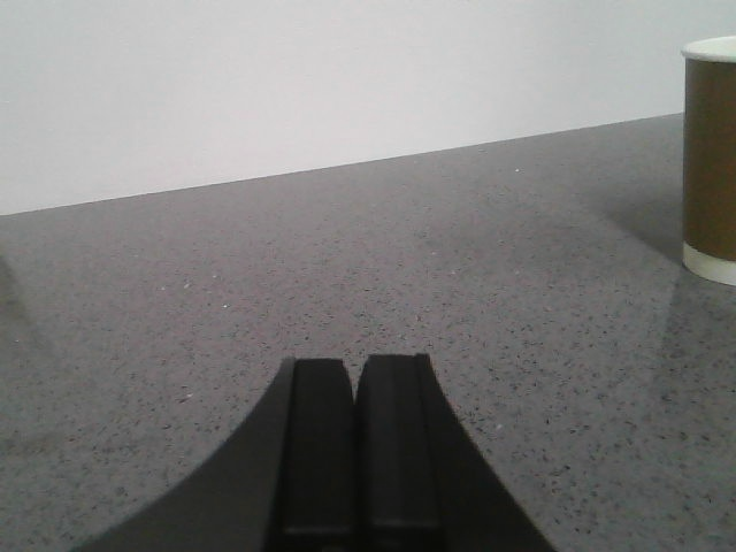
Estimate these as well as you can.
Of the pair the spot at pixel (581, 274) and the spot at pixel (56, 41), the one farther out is the spot at pixel (56, 41).
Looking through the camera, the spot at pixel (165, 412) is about 287 millimeters away.
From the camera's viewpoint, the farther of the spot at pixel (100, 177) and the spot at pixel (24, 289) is the spot at pixel (100, 177).
